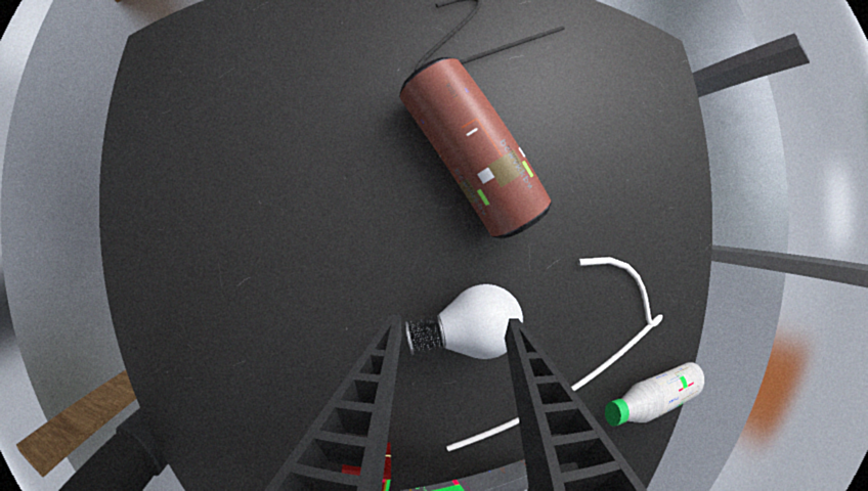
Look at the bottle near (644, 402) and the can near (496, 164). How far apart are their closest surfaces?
23.4 centimetres
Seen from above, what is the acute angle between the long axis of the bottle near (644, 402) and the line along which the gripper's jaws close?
2 degrees
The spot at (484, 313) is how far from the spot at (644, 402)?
24.4 centimetres
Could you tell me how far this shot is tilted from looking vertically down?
9 degrees
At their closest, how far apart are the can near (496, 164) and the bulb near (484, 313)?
3.5 centimetres
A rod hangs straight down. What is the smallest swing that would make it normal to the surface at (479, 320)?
33 degrees
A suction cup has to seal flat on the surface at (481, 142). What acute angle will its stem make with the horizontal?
78 degrees
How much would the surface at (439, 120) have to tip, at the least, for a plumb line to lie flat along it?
45 degrees
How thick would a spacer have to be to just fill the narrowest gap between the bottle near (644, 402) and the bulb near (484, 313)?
17.1 centimetres
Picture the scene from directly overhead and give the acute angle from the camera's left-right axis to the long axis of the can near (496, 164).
56 degrees
